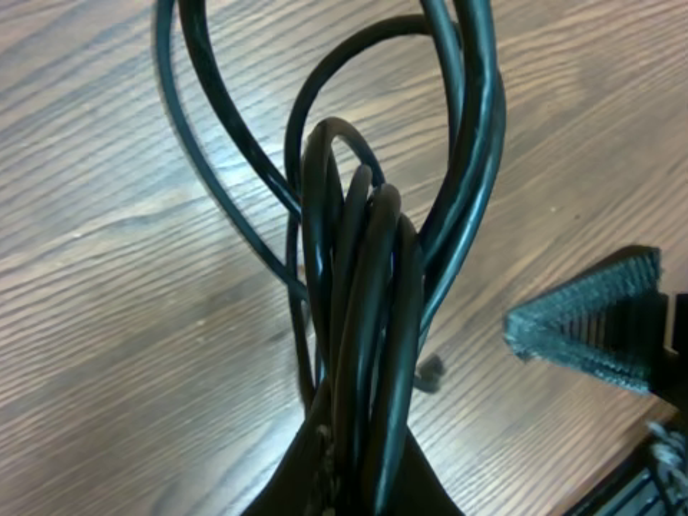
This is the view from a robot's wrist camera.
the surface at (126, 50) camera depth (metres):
0.291
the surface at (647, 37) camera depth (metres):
0.410
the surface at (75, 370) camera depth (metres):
0.280
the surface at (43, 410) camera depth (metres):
0.275
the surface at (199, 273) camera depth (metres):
0.301
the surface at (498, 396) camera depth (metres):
0.358
